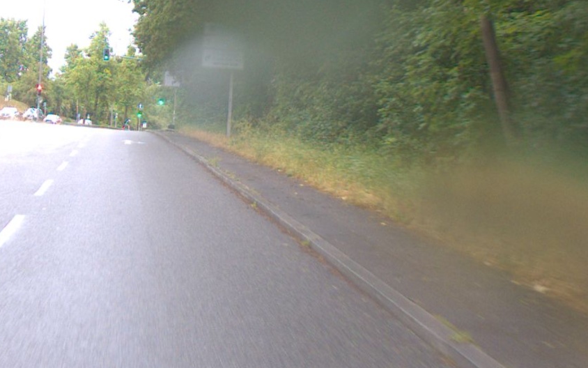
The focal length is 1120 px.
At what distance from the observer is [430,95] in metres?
17.4

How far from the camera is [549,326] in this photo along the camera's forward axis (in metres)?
7.53

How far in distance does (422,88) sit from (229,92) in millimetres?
33760

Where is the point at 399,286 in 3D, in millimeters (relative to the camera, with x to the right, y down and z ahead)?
(797, 736, 8852)

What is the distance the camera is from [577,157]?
12.7 meters

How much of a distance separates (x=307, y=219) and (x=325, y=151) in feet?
21.8

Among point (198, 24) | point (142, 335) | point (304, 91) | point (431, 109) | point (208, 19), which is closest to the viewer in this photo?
point (142, 335)

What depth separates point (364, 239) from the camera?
462 inches

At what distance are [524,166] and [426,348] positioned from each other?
7.61 meters

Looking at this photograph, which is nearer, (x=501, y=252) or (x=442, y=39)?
(x=501, y=252)

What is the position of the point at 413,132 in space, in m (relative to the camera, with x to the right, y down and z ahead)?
(2.13, -0.90, 20.55)

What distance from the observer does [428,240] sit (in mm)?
11691

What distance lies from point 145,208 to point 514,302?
7.71 metres

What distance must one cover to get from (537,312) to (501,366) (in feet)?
5.34

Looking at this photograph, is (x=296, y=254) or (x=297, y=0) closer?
(x=296, y=254)

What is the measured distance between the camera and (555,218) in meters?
11.3

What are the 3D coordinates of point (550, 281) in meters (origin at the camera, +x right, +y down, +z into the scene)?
(2.01, 0.72, 9.27)

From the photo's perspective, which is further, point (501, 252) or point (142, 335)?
point (501, 252)

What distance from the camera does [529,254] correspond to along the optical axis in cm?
995

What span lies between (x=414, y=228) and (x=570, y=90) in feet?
8.01

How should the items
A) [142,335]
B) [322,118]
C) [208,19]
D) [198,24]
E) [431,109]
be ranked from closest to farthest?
[142,335], [431,109], [322,118], [208,19], [198,24]

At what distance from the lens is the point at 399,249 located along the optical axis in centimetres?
1101

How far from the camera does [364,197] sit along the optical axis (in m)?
15.9
